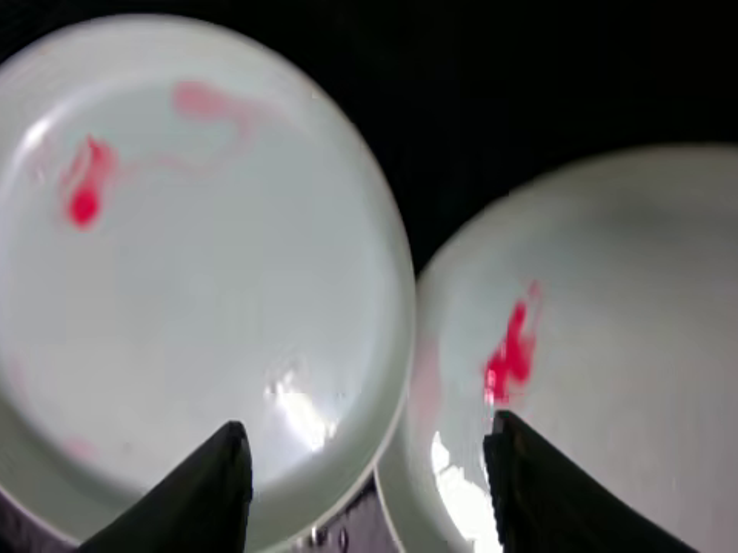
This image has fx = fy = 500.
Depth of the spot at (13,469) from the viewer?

approx. 192 millimeters

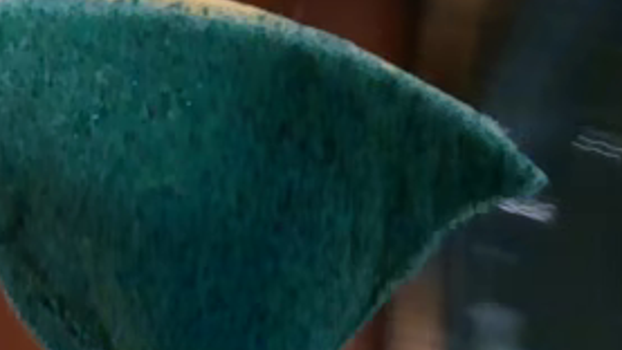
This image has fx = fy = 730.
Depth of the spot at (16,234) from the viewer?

approx. 83 millimeters

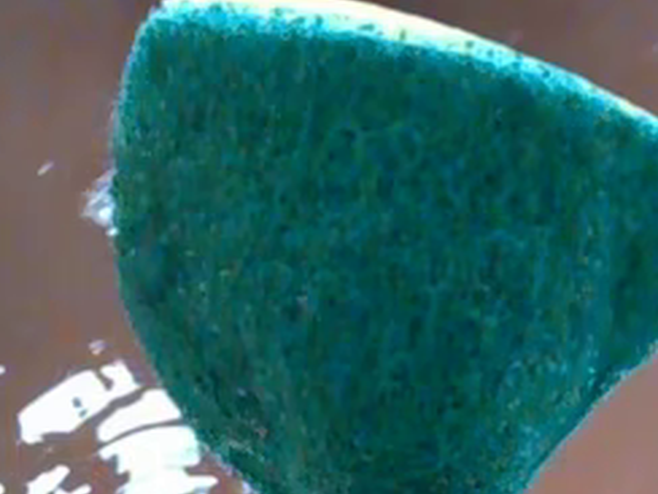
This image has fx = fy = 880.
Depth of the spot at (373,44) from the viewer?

approx. 78 millimeters

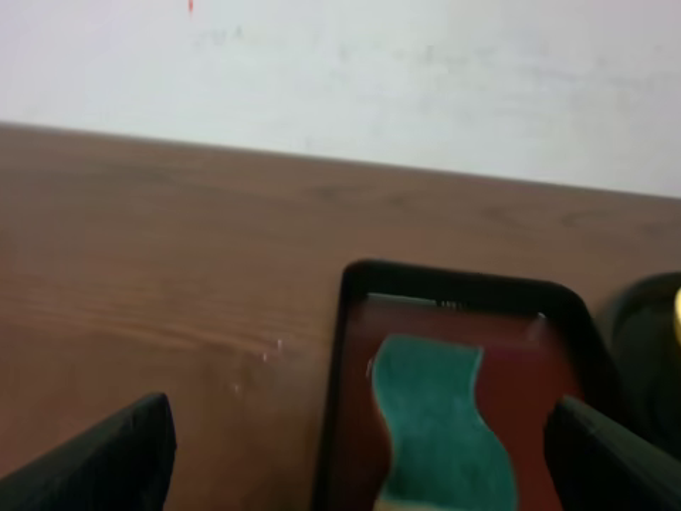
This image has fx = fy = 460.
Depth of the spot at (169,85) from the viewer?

approx. 574 millimeters

